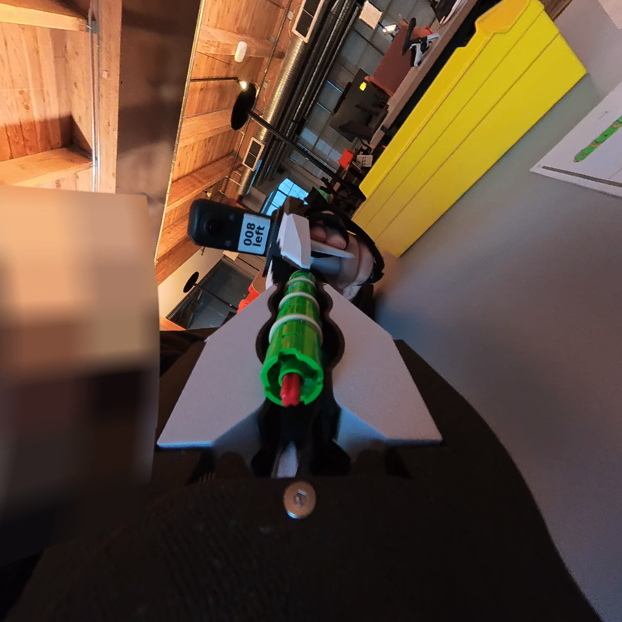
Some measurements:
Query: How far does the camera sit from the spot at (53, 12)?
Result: around 6.3 ft
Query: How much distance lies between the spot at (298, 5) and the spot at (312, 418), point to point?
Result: around 23.9 ft
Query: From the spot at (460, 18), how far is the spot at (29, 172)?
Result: around 11.5 ft
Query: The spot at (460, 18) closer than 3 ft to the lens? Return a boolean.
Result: false
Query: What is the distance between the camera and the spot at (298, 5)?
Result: around 16.0 ft
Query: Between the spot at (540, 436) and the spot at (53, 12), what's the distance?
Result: around 11.4 ft
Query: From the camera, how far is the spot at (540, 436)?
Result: around 0.5 ft
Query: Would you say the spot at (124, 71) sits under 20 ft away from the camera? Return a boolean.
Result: true
